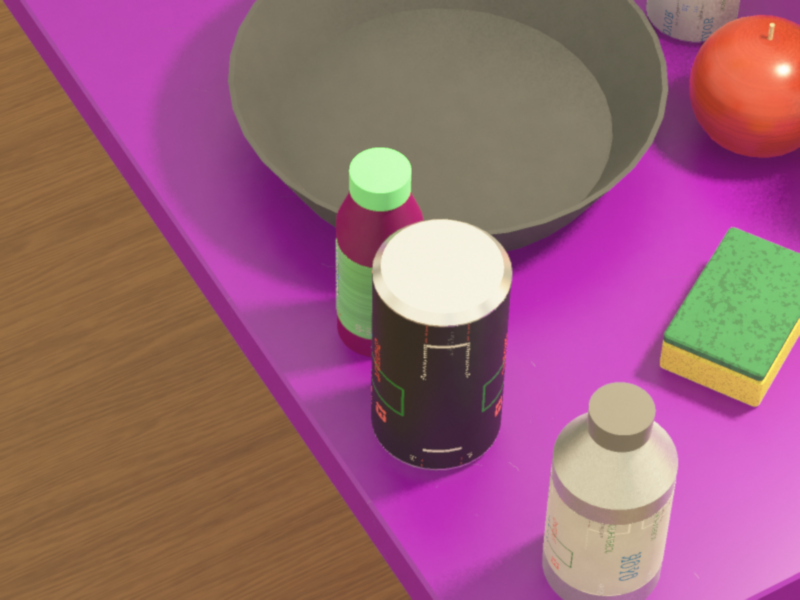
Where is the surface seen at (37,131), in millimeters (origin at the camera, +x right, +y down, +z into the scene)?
(-343, -159, 2418)

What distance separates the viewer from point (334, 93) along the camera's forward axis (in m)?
1.442

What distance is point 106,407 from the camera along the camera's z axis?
7.248 feet

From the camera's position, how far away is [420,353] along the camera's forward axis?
1.206 meters

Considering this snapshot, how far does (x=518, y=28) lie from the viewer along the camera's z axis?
147.7cm

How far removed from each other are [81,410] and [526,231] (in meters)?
0.946

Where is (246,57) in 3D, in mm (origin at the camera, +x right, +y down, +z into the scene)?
(-85, -134, 1412)

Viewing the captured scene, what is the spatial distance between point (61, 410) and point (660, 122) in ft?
3.139

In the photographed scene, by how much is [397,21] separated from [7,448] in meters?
0.827

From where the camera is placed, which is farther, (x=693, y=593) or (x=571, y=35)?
(x=571, y=35)

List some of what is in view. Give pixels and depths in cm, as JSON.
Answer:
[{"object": "bottle", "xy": [609, 499], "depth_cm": 116.0}, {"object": "pan", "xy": [453, 102], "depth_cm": 143.9}]

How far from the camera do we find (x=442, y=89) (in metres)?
1.445

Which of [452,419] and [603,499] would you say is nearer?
[603,499]

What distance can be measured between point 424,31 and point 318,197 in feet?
0.467

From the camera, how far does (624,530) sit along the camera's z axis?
117.4 cm

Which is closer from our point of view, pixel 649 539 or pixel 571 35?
pixel 649 539

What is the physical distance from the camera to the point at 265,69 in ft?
4.682

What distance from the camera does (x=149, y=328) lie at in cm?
226.6
